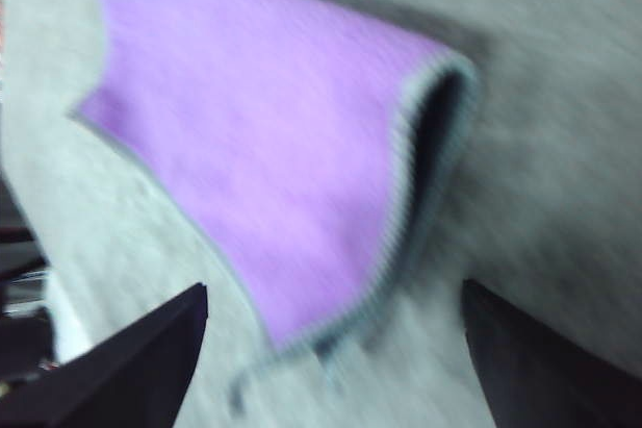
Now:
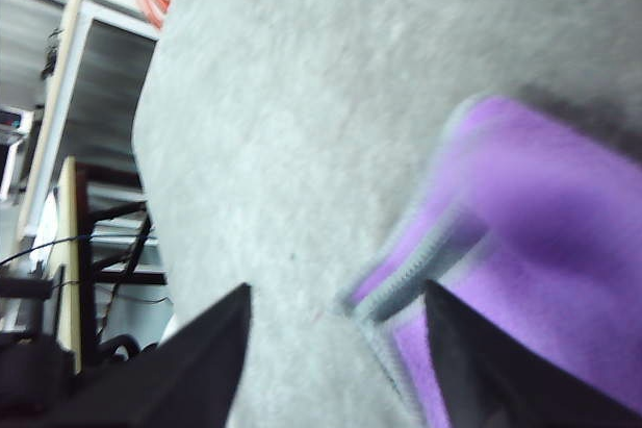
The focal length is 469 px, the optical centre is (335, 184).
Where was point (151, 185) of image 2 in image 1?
[17, 185]
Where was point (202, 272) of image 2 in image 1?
[56, 210]
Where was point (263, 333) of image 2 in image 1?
[90, 210]
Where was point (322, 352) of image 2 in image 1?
[114, 186]
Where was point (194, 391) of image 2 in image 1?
on the gripper
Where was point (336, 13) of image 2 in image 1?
out of view
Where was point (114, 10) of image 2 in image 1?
out of view
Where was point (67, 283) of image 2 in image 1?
out of view
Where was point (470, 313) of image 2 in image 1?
on the gripper
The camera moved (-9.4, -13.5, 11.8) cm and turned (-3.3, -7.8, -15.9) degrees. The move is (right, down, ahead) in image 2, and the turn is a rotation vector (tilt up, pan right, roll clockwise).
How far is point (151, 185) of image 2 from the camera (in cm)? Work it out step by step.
In image 1: (17, 185)
Lens distortion: small
Corrected for the turn = (17, 185) rotated by (3.3, 7.8, 15.9) degrees = (115, 86)
Parallax in y = 86 - 185 = -99 px
Pixels from centre = 86 - 184 = -98 px
Depth = (focal length * move down - pixels from centre * move ahead) / parallax = (469 * (-13.5) - (-98) * 11.8) / (-99) = (-6331.5 - (-1156.4)) / (-99) = -5175.1 / (-99) = 52.3 cm
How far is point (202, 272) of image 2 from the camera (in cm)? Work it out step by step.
In image 1: (56, 210)
Lens distortion: small
Corrected for the turn = (56, 210) rotated by (3.3, 7.8, 15.9) degrees = (142, 118)
Parallax in y = 118 - 272 = -154 px
Pixels from centre = 118 - 184 = -66 px
Depth = (focal length * move down - pixels from centre * move ahead) / parallax = (469 * (-13.5) - (-66) * 11.8) / (-154) = (-6331.5 - (-778.8)) / (-154) = -5552.7 / (-154) = 36.1 cm
